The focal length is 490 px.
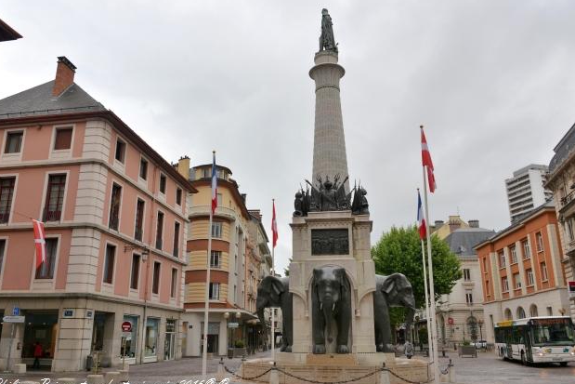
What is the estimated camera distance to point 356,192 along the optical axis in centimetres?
1906

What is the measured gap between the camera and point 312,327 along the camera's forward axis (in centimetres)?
1714

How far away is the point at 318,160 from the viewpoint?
69.1ft

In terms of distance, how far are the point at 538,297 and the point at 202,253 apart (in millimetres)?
31323

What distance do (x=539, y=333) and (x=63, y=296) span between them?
25.6 metres

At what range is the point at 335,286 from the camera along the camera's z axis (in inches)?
643

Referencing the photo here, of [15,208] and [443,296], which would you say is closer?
[15,208]

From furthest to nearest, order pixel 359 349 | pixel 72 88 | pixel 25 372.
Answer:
pixel 72 88 > pixel 25 372 > pixel 359 349

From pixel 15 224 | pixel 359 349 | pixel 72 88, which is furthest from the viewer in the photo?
pixel 72 88

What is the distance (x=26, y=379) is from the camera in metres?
19.1

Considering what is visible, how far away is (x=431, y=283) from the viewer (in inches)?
634

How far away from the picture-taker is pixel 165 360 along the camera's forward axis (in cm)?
3374

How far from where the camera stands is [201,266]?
1716 inches

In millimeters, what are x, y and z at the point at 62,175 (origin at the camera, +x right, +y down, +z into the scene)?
(-12451, -925, 26827)

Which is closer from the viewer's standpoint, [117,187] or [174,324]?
[117,187]

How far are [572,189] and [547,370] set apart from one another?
60.3 feet

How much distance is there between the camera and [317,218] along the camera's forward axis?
18.2 m

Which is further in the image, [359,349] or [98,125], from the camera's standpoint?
[98,125]

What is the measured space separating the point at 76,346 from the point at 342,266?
47.1ft

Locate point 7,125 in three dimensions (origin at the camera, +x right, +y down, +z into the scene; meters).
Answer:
(-16.21, -3.88, 28.08)

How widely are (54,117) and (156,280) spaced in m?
12.5

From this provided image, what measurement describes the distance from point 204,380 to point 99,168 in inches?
574

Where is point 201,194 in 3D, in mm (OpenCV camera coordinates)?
(-8163, 265, 45788)
